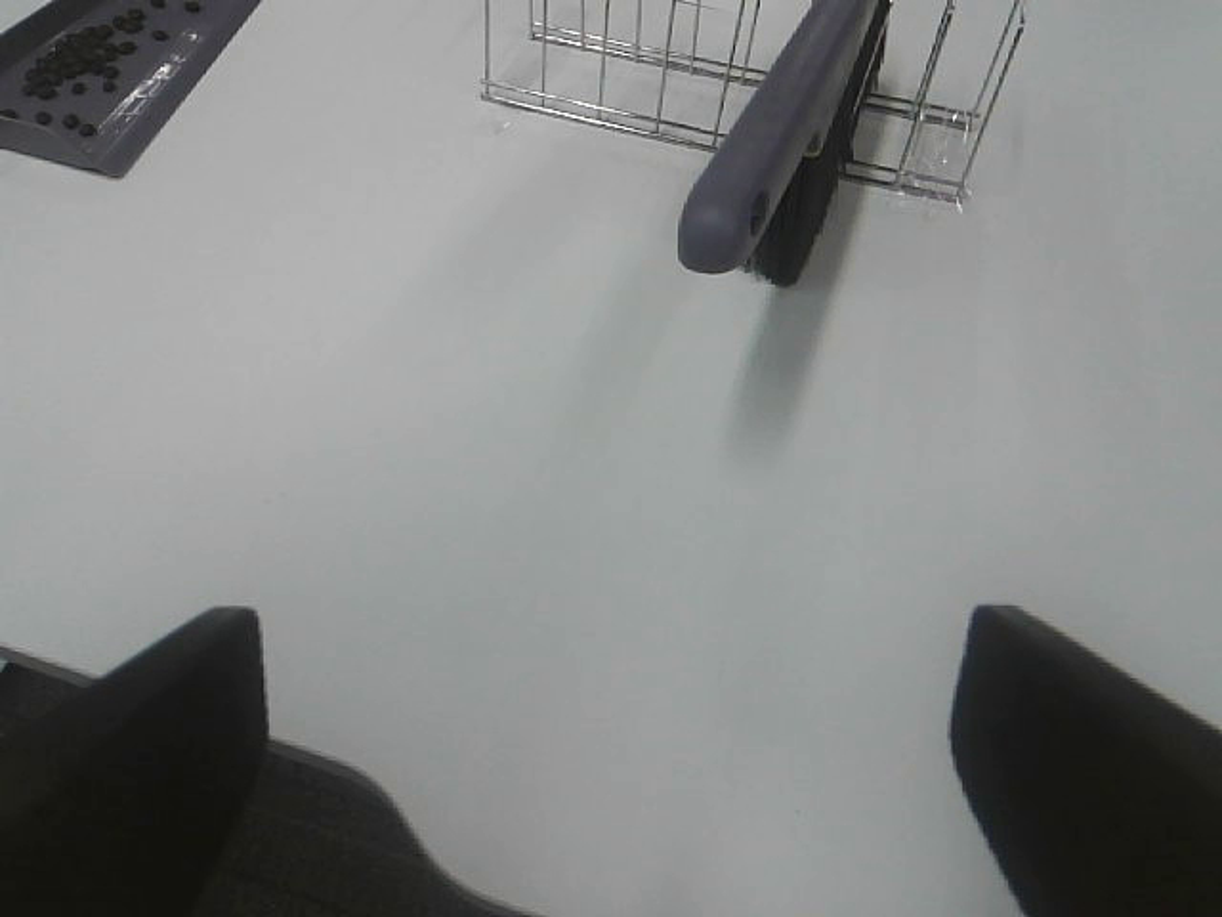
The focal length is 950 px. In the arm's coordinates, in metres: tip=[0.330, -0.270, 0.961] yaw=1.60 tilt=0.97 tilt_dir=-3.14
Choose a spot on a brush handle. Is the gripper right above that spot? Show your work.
Brush handle: pixel (787, 119)
Where the gripper would land: below the picture
Error right in the picture ≈ 0.077 m
Error up in the picture ≈ 0.264 m
Picture right, in the arm's axes = (cos(yaw), sin(yaw)) = (cos(1.60), sin(1.60)) = (-0.029, 1.000)
Picture up, in the arm's axes = (-sin(yaw), cos(yaw)) = (-1.000, -0.029)
Move = error right × picture right + error up × picture up = 0.077 × (-0.029, 1.000) + 0.264 × (-1.000, -0.029) = (-0.266, 0.069) m
Goal = tip + move = (0.330, -0.270) + (-0.266, 0.069) = (0.064, -0.201) m
Distance to move = √((-0.266)² + 0.069²) = 0.275 m
Lined up (within 0.02 m)? 0.275 ≥ 0.02, so no
